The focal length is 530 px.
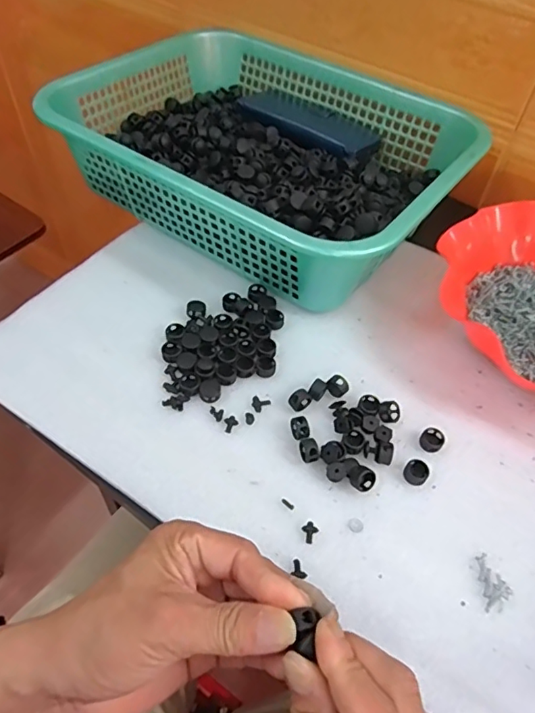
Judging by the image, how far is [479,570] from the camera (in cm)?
34.9

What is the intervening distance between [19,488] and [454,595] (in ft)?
3.53

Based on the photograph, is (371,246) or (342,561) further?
(371,246)

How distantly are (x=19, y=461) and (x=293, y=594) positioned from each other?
1.12 metres

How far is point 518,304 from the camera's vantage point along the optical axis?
0.48 meters

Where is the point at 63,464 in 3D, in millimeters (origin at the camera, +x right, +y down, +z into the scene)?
(-464, 244, 1195)

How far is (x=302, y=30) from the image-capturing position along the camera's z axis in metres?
0.62

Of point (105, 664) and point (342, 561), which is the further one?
point (342, 561)

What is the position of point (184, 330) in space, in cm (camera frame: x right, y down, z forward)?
(-7.2, -2.3, 45.8)

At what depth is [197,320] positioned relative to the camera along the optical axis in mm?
470

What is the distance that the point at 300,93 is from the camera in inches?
25.39

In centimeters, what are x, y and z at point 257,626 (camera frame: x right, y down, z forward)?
(-0.5, 12.5, 24.3)

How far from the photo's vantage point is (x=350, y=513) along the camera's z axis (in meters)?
0.37

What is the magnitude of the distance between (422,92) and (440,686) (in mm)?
558

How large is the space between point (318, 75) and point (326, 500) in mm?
508

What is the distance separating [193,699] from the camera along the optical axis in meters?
0.52

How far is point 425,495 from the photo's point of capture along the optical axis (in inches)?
15.03

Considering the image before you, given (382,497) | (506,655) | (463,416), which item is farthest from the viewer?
(463,416)

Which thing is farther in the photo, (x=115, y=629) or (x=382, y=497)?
(x=382, y=497)

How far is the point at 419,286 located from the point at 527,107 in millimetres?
215

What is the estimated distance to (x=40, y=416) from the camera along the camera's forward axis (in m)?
0.41

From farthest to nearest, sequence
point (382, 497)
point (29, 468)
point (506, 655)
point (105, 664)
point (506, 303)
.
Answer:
point (29, 468), point (506, 303), point (382, 497), point (506, 655), point (105, 664)

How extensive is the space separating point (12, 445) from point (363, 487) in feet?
3.49
